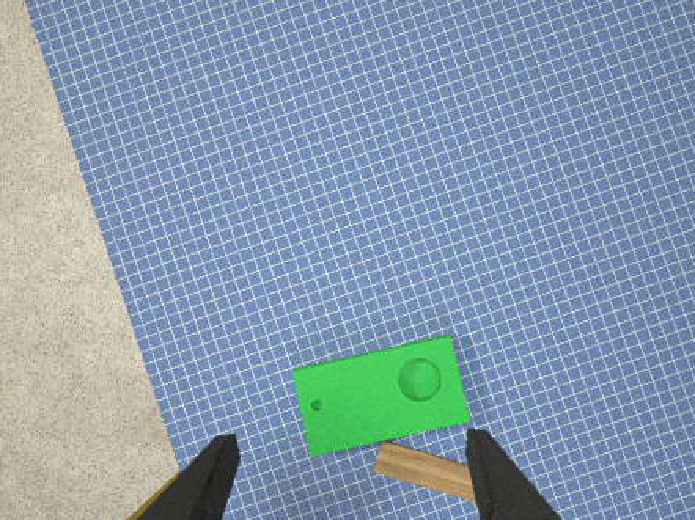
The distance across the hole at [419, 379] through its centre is 4 cm.
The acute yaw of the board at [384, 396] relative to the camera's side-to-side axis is 13°.
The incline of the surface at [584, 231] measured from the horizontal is 0°.
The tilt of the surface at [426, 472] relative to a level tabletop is 0°.
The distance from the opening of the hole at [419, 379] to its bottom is 1 cm.
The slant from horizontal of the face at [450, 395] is 0°.
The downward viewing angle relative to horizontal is 85°.
